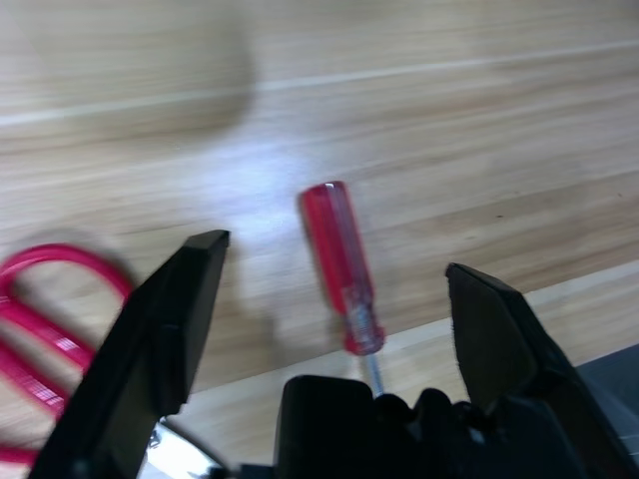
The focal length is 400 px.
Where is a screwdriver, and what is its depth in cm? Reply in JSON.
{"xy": [326, 209], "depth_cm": 18.7}
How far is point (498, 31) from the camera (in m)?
0.219
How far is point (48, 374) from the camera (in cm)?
17.3
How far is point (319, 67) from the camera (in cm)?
20.0
